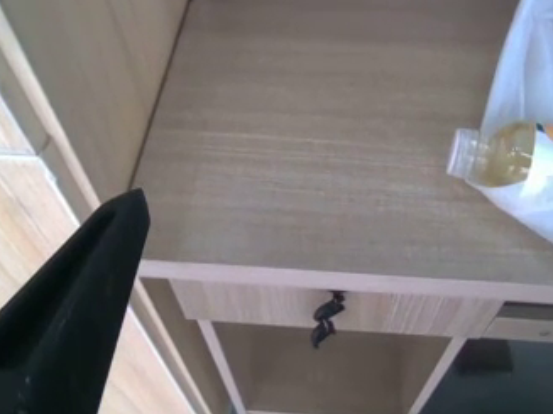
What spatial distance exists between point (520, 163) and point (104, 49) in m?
0.304

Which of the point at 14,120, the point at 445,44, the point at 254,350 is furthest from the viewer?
the point at 254,350

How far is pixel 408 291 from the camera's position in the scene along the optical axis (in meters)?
0.408

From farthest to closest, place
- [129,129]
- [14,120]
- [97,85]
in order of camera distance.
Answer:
[129,129], [97,85], [14,120]

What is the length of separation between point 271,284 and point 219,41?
264mm

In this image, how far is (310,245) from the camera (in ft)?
1.370

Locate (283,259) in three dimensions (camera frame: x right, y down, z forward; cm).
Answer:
(0.6, 3.9, 41.1)

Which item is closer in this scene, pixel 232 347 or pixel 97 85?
pixel 97 85

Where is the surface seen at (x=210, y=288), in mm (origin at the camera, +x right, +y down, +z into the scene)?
(-55, 69, 473)

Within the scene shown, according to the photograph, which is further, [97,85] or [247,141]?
[247,141]

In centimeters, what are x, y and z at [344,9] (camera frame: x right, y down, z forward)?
(7.2, -20.5, 58.4)

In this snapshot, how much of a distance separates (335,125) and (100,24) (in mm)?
205

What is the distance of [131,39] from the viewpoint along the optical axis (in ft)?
1.459

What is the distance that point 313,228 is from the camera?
0.426 metres

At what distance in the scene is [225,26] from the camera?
22.45 inches

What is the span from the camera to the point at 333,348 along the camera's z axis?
0.977 meters

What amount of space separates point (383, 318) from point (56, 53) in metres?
0.342

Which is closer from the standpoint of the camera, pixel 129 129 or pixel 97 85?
pixel 97 85

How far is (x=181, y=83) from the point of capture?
52.1 centimetres

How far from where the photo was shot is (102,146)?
0.398 metres

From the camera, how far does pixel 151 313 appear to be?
1.768 feet

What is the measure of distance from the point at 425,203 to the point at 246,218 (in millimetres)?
142

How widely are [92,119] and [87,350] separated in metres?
0.309
